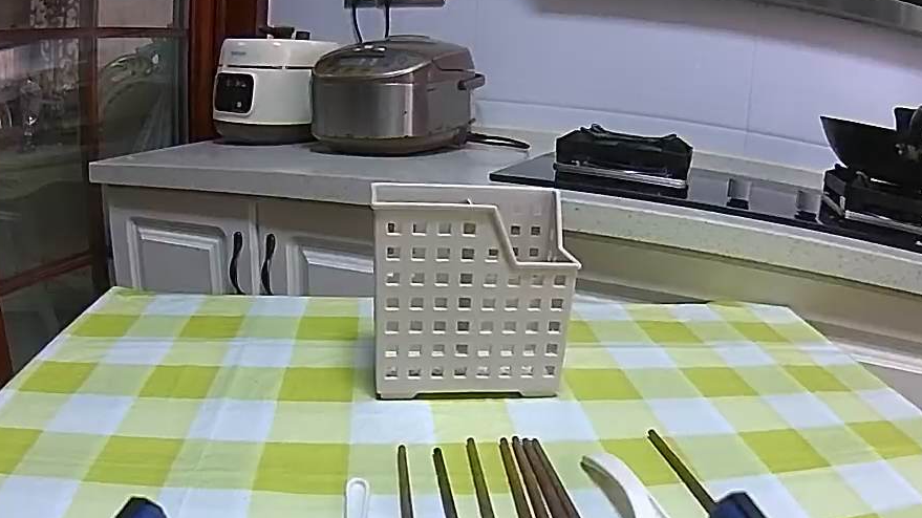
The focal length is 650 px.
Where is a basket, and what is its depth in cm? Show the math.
Location: (473, 268)
Endpoints: (376, 291), (574, 288)
Size in the image = sqrt((574 - 376)^2 + (291 - 288)^2) = 198 px
Real size ≈ 14.0 cm
Depth = focal length * real size / size in the image = 650 * 14.0 / 198 = 46.0 cm
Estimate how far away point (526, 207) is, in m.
0.51
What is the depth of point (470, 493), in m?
0.37
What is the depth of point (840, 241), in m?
0.68
